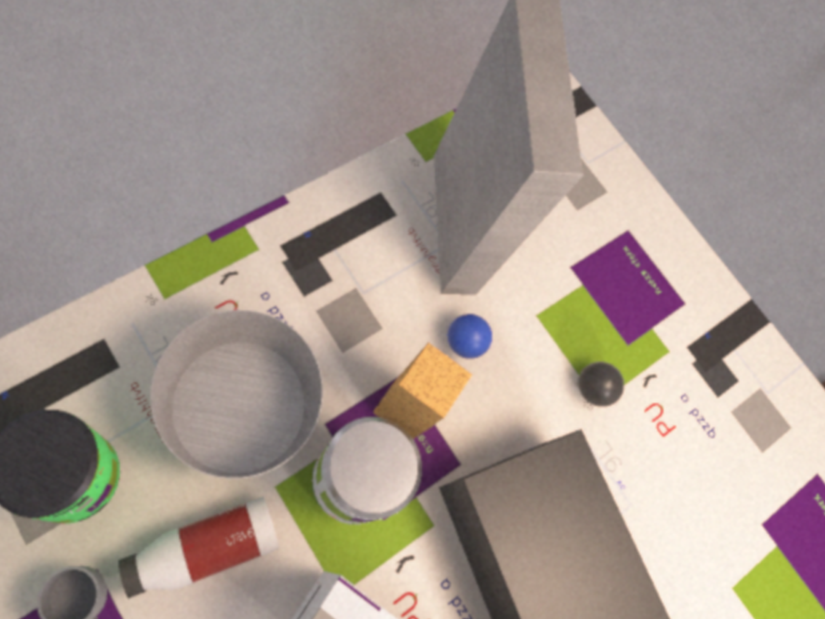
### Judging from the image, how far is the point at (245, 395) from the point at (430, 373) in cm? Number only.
18.4

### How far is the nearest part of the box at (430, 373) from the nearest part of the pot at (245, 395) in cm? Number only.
5.3

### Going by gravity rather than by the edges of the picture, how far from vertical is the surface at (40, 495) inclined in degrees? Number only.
90

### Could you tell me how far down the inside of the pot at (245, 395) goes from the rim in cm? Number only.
6.5

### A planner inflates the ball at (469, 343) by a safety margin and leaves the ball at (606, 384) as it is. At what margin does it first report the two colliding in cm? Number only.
9.1

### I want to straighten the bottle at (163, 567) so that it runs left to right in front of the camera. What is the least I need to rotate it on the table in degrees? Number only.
21

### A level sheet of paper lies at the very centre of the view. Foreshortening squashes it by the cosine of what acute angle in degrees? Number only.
21

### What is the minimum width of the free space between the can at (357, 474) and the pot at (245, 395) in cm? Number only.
1.6

